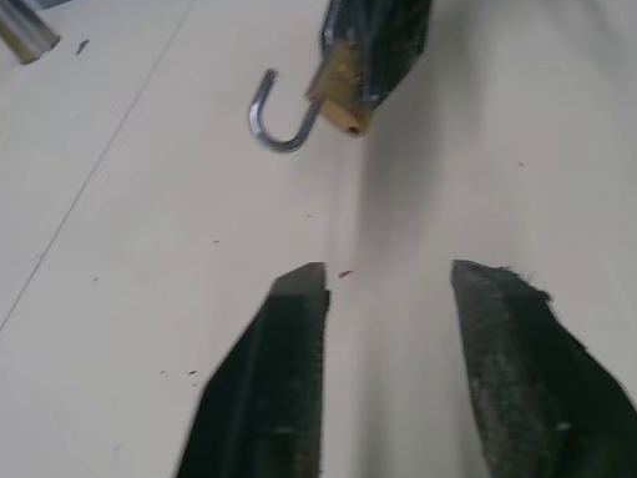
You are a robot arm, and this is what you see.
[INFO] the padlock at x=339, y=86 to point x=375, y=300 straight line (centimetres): 9.0
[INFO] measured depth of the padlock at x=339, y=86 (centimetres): 15.0
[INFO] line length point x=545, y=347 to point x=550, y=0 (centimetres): 26.4
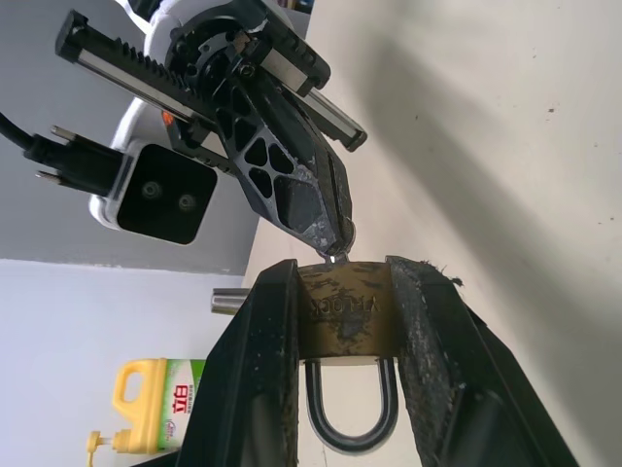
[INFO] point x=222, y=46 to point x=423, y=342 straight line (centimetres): 11.7
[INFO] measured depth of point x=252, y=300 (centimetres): 7.9
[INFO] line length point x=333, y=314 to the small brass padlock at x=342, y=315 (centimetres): 0.2
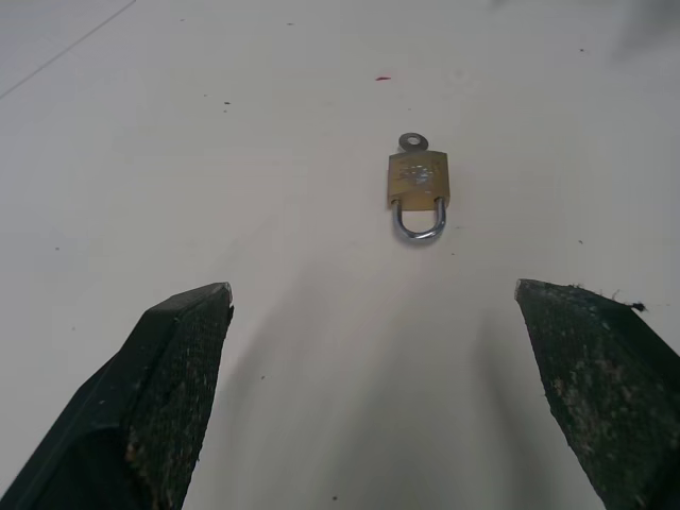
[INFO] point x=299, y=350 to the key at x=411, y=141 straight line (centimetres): 9.9
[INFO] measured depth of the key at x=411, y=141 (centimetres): 17.7
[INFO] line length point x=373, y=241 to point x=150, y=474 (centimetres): 11.0
